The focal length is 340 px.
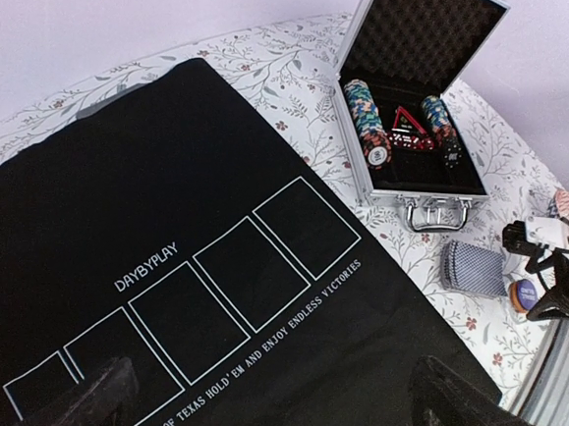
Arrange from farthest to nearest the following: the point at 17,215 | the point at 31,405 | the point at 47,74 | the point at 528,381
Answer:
the point at 47,74, the point at 528,381, the point at 17,215, the point at 31,405

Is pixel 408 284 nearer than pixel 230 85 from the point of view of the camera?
Yes

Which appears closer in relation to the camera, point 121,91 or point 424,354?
point 424,354

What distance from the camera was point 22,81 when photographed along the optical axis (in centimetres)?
33.0

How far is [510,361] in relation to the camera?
33.2cm

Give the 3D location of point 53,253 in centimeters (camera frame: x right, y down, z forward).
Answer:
(-23.1, 4.2, 27.9)

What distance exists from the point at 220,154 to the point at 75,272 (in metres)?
0.20

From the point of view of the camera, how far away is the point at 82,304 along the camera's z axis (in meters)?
0.26

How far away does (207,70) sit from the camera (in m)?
0.44

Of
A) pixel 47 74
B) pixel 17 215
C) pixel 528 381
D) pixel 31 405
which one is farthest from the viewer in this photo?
pixel 47 74

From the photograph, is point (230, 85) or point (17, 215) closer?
point (17, 215)

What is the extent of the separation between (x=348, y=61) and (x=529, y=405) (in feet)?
1.78

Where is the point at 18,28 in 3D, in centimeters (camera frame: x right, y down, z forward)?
(-32.1, -22.4, 27.2)

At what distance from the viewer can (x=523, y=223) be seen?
311mm

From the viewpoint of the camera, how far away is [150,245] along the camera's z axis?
12.20 inches

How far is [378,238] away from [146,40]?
17.05 inches

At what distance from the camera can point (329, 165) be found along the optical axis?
417 millimetres

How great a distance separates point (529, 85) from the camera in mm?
569

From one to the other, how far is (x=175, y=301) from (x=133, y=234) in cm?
8.2

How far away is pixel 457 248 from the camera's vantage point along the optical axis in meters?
0.36

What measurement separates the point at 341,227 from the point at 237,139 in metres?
0.16

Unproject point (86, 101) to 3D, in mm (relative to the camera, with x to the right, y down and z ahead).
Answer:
(-270, -153, 387)

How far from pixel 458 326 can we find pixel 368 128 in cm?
27.0
